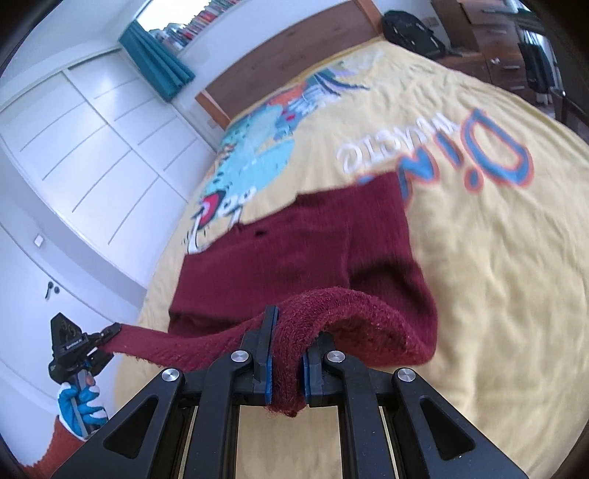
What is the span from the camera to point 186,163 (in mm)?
1576

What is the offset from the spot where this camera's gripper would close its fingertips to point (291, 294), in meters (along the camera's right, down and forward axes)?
(0.000, 0.021, 0.162)

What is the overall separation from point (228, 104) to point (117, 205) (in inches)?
44.72

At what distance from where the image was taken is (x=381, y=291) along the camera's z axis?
228 mm

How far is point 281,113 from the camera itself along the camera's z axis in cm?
104.1

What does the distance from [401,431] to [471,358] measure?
0.529ft

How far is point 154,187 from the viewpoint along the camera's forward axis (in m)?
1.278

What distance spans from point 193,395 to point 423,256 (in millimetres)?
254

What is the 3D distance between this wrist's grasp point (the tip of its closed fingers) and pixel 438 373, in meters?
0.152

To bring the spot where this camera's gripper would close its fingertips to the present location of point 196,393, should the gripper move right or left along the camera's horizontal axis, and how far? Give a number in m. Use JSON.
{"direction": "left", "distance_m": 0.033}

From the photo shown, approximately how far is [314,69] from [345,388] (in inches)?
60.98

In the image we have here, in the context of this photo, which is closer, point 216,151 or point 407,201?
point 407,201

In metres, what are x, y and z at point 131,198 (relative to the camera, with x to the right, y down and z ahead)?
(-0.980, -0.319, 1.118)

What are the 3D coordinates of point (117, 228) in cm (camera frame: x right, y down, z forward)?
(-98.2, -12.5, 100.6)

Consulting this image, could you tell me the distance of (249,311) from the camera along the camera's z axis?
322 mm

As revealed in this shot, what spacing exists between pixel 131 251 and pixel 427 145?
137.8 centimetres

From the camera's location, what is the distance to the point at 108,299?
1295mm

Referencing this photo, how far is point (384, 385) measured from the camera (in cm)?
6.4

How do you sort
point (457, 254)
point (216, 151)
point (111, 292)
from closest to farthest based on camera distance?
point (457, 254) → point (111, 292) → point (216, 151)

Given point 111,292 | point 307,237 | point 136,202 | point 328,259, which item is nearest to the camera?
point 328,259

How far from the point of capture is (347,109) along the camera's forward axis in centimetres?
62.5

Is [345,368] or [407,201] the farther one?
[407,201]

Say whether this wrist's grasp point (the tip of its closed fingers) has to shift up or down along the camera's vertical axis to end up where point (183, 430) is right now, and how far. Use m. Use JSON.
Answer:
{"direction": "down", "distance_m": 0.025}

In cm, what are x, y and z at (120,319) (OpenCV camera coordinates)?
(-134.4, 54.2, 136.2)

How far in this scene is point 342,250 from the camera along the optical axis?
0.275 m

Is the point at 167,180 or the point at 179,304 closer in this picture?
the point at 179,304

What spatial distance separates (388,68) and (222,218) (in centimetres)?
96.2
